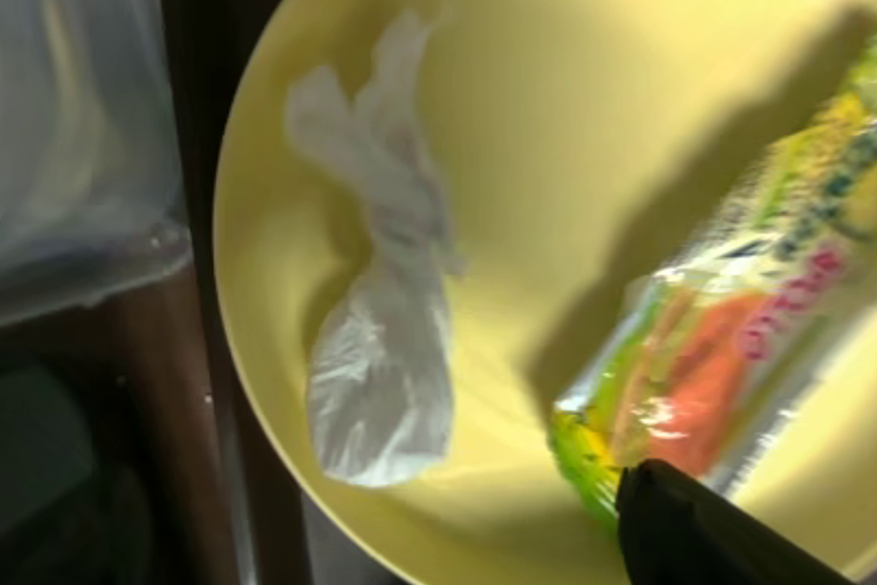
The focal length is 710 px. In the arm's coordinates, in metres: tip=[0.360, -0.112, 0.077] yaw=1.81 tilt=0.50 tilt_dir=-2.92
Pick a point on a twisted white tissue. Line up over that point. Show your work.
Twisted white tissue: pixel (378, 383)
Spot straight below the gripper: (368, 420)
Gap right in the image ≈ 0.002 m
Gap up in the image ≈ 0.008 m
Image right, in the arm's axes = (cos(yaw), sin(yaw)) = (cos(1.81), sin(1.81)) = (-0.237, 0.972)
Image up, in the arm's axes = (-sin(yaw), cos(yaw)) = (-0.972, -0.237)
Move = gap right · image right + gap up · image up = 0.002 · (-0.237, 0.972) + 0.008 · (-0.972, -0.237) = (-0.008, 0.000) m
Goal = tip + move = (0.360, -0.112) + (-0.008, 0.000) = (0.352, -0.112) m
Length of the move = √((-0.008)² + 0.000²) = 0.008 m
Already lined up (within 0.02 m)? 0.008 < 0.02, so yes
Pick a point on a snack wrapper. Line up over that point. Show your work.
Snack wrapper: pixel (838, 215)
Spot straight below the gripper: (368, 420)
Gap right in the image ≈ 0.110 m
Gap up in the image ≈ 0.046 m
Image right, in the arm's axes = (cos(yaw), sin(yaw)) = (cos(1.81), sin(1.81)) = (-0.237, 0.972)
Image up, in the arm's axes = (-sin(yaw), cos(yaw)) = (-0.972, -0.237)
Move = gap right · image right + gap up · image up = 0.110 · (-0.237, 0.972) + 0.046 · (-0.972, -0.237) = (-0.071, 0.096) m
Goal = tip + move = (0.360, -0.112) + (-0.071, 0.096) = (0.289, -0.016) m
Length of the move = √((-0.071)² + 0.096²) = 0.119 m
Already lined up (within 0.02 m)? 0.119 ≥ 0.02, so no
